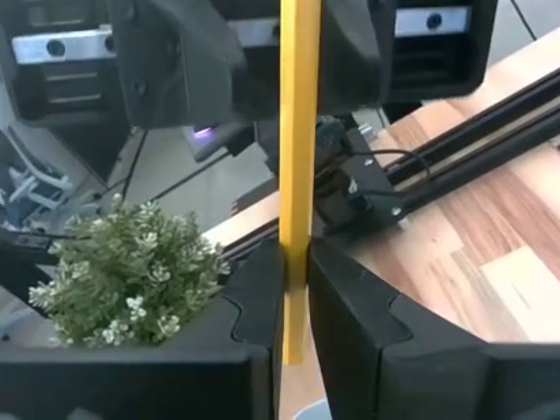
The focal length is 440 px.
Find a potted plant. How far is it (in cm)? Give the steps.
Pixel: (131, 288)
Opposite edges: (52, 322), (201, 231)
Span in the image = √((201 − 52)² + (322 − 231)²) = 175 px
Actual span ≈ 15.5 cm
Depth = focal length × actual span ÷ span in the image = 440 × 15.5 ÷ 175 = 39.0 cm
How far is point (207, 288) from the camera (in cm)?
40.5
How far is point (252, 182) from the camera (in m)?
2.478
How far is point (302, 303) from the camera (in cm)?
10.4
